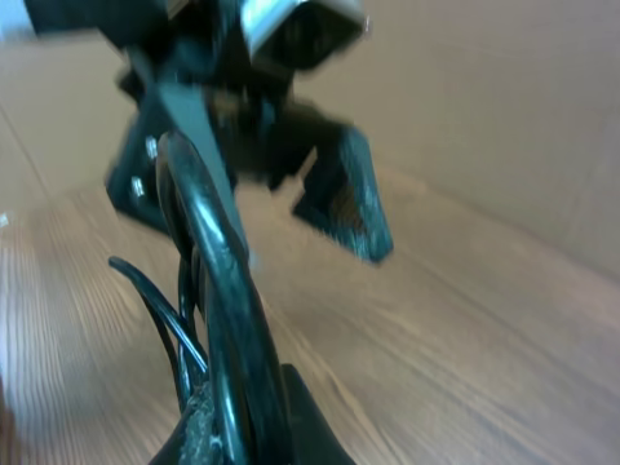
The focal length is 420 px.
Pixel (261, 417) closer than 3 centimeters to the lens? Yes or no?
no
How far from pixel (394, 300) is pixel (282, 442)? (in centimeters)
53.2 centimeters
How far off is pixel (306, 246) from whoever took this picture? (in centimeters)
67.8 centimeters
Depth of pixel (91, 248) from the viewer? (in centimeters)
71.9 centimeters
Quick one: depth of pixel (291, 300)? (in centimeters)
59.1 centimeters
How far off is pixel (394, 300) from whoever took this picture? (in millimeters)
579 millimeters
